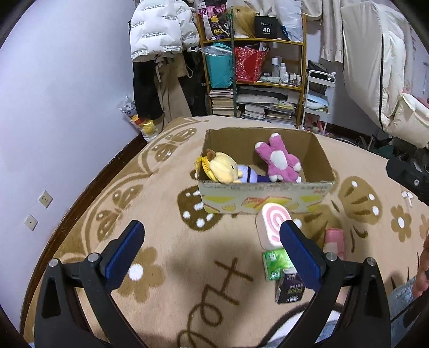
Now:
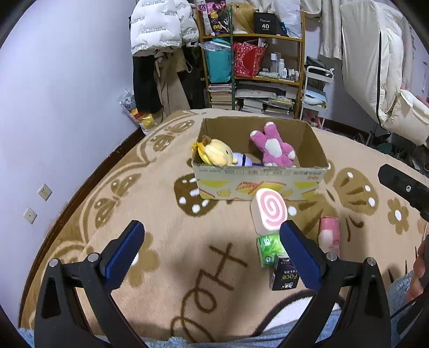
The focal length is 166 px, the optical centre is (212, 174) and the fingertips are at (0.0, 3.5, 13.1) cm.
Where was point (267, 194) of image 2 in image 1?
[273, 209]
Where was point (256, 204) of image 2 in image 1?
[262, 219]
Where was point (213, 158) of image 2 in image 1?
[219, 175]
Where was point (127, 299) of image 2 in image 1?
[132, 313]
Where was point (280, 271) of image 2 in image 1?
[285, 286]
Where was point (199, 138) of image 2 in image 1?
[203, 152]
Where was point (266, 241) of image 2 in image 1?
[272, 256]
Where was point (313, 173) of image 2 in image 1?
[319, 188]
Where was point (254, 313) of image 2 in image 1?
[259, 325]
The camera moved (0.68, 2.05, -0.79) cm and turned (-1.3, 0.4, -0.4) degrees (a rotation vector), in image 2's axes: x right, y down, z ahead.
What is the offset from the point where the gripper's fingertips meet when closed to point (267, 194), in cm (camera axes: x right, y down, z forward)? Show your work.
In image 1: (273, 209)
Lens distortion: too large to triangulate
Depth by eye ≈ 28.2 cm
Right of the camera ≈ 9.8 cm
Down from the camera ≈ 3.6 cm
From the fingertips = (right, down, depth) − fingertips = (9.8, 3.6, 28.2) − (0.0, 3.5, 13.1) = (9.8, 0.1, 15.1) cm
Would closing now pinch that exact spot? no
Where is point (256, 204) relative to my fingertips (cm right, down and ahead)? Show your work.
In image 1: (262, 219)
Lens distortion: too large to triangulate
Depth by eye ≈ 28.0 cm
Right of the camera ≈ 7.8 cm
Down from the camera ≈ 5.3 cm
From the fingertips = (right, down, depth) − fingertips = (7.8, 5.3, 28.0) − (0.0, 3.5, 13.1) = (7.8, 1.8, 14.9) cm
Would closing now pinch that exact spot? no
